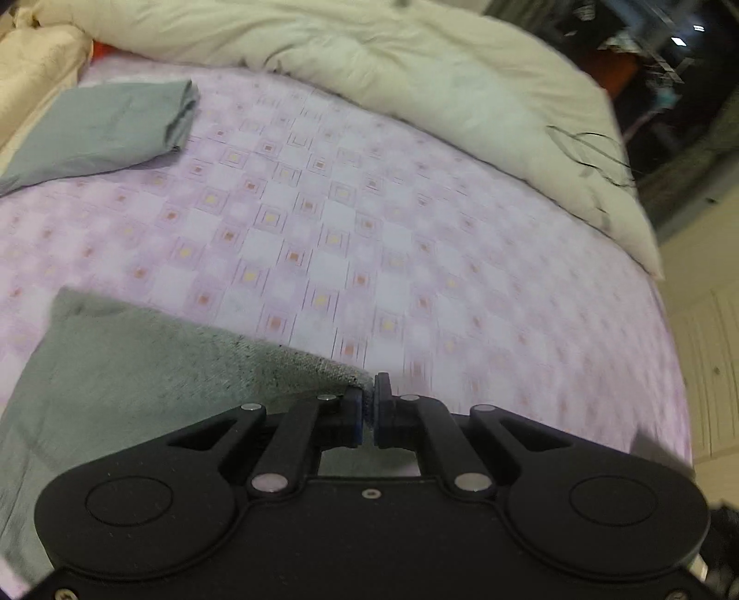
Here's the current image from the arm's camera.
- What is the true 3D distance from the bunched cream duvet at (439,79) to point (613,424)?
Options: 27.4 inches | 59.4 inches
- 27.4 inches
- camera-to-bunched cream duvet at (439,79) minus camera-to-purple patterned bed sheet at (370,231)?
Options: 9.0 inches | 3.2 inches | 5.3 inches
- 5.3 inches
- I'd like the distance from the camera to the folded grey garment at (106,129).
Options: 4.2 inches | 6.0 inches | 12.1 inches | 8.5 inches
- 12.1 inches
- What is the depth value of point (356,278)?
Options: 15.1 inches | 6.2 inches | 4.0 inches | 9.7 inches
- 15.1 inches
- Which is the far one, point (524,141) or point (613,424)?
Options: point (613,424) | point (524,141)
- point (524,141)
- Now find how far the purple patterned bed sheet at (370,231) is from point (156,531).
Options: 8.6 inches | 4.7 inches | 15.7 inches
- 15.7 inches
